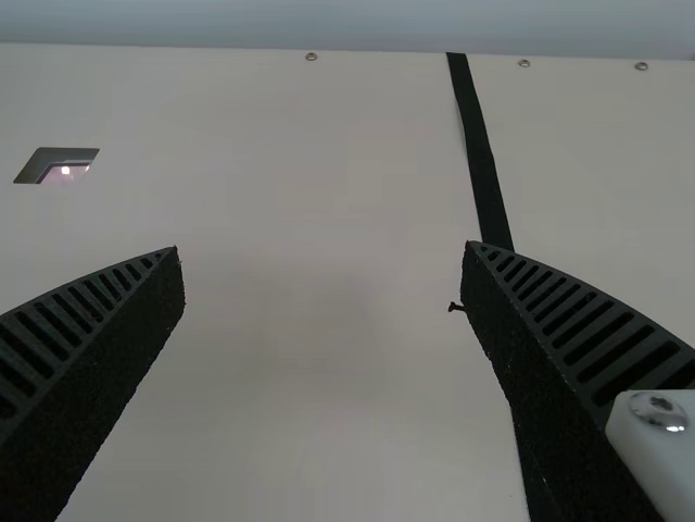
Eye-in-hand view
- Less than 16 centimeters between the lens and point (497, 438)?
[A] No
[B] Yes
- [A]
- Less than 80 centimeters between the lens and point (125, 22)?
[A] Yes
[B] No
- [A]
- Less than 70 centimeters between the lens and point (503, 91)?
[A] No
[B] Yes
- [B]
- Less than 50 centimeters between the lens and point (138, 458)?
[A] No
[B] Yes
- [B]
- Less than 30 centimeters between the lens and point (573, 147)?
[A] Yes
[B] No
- [B]
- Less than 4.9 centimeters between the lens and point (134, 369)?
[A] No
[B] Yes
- [A]
